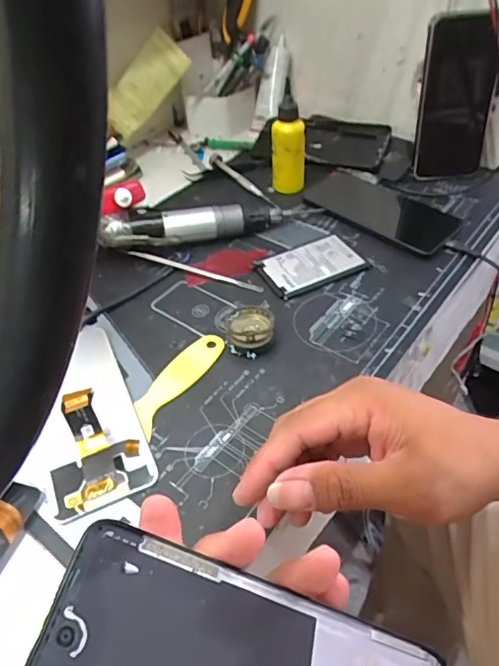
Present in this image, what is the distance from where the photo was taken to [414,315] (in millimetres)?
435

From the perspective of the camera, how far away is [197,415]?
377 mm

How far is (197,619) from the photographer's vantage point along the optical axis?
17.7 cm

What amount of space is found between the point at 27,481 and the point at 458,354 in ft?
1.877

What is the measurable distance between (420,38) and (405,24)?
22mm

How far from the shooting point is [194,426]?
0.370 m

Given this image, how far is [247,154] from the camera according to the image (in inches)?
24.65

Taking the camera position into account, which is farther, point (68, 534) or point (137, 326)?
point (137, 326)

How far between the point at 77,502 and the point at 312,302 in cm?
25.3

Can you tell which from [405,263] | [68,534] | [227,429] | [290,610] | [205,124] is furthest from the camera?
[205,124]

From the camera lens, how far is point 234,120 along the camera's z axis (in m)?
0.654

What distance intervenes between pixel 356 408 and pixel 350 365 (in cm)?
14.2

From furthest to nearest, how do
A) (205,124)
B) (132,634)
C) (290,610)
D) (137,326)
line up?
(205,124) > (137,326) > (290,610) > (132,634)

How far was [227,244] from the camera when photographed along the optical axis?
509 mm

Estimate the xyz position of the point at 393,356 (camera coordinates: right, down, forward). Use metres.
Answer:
(0.116, 0.019, 0.405)

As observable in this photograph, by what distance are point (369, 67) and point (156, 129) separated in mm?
282

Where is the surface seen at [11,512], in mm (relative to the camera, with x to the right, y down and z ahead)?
(-142, 107, 301)

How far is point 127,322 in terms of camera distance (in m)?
0.444

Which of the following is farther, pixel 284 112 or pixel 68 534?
pixel 284 112

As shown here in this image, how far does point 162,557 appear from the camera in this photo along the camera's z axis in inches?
7.16

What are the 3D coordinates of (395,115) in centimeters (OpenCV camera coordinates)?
(17.4, -25.9, 60.2)

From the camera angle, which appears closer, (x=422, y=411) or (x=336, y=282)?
(x=422, y=411)
